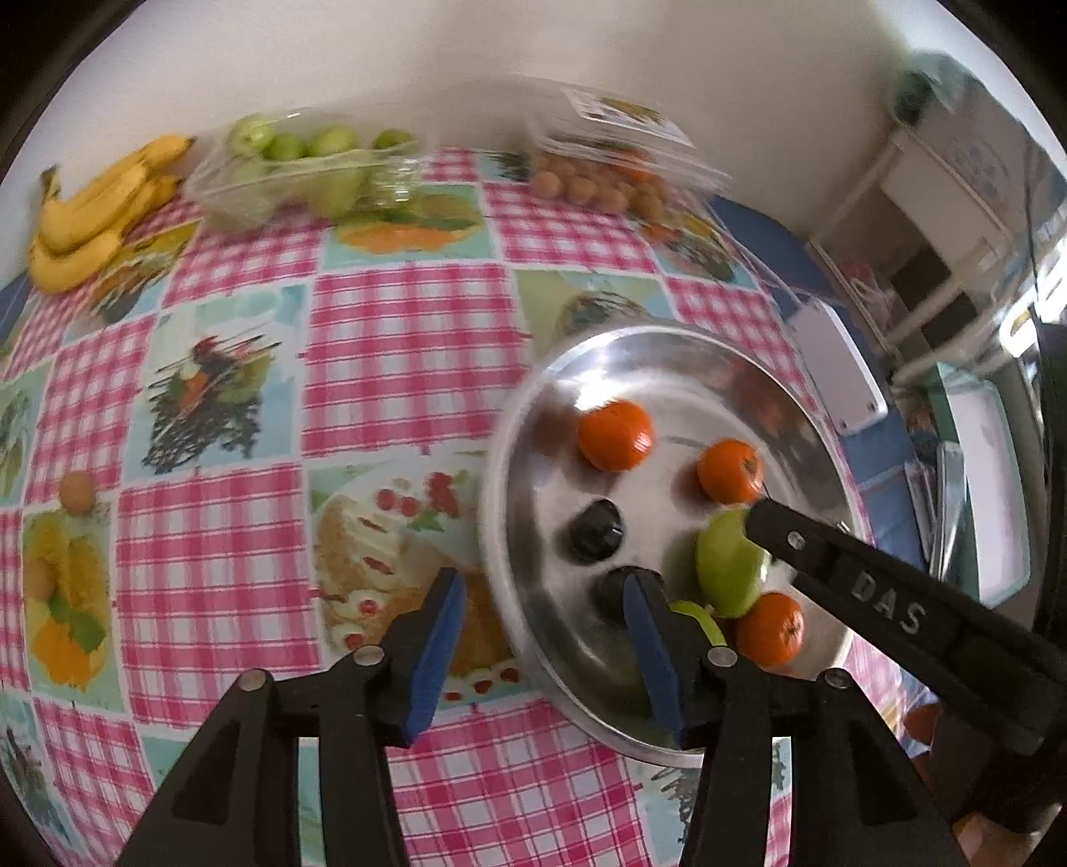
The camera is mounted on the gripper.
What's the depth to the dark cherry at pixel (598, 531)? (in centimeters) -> Approximately 18 cm
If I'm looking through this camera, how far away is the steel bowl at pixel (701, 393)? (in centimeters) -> Approximately 24 cm
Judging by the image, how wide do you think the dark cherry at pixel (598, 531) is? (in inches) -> Approximately 1 in
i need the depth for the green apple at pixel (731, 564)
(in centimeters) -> Approximately 17 cm
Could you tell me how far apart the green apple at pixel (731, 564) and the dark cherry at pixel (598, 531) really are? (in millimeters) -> Approximately 67 mm
